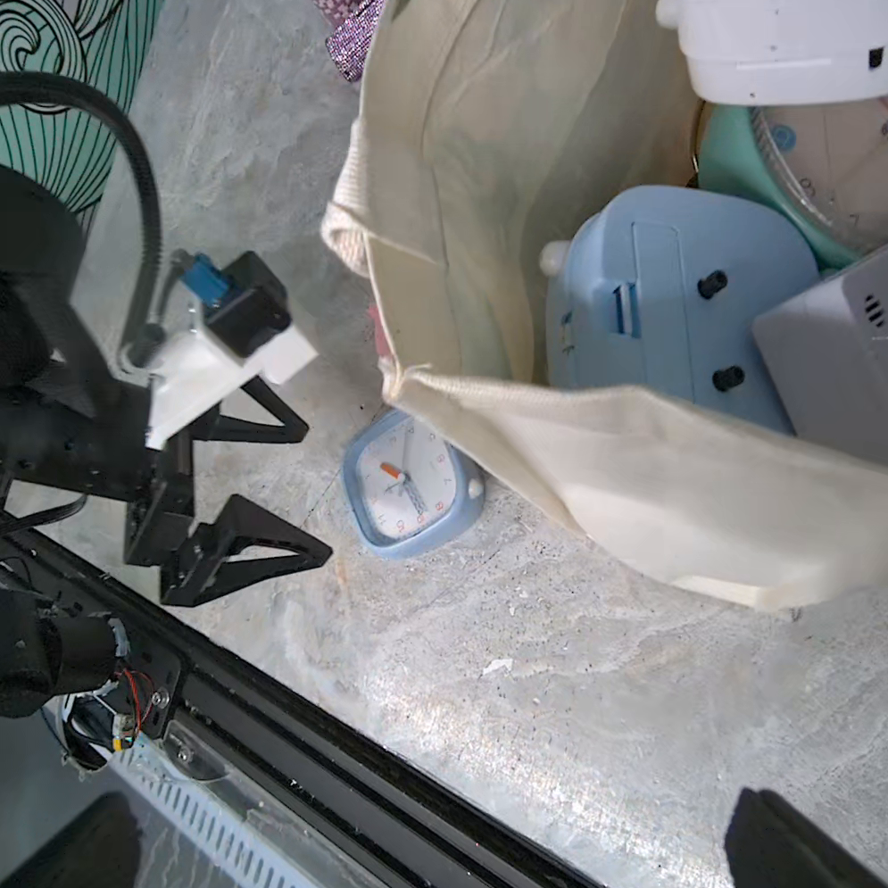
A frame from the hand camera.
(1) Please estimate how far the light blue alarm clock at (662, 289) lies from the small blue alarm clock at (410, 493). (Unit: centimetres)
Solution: 25.6cm
